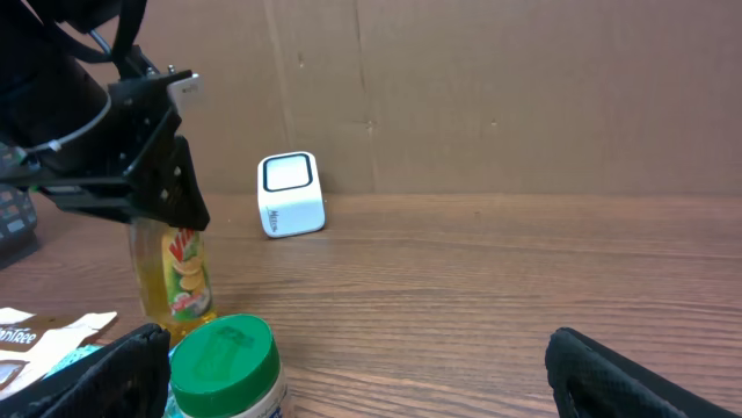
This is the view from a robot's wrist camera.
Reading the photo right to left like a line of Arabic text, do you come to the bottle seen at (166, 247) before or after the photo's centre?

After.

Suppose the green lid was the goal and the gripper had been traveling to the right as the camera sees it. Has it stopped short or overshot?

Overshot.

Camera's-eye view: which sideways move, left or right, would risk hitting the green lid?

Left.

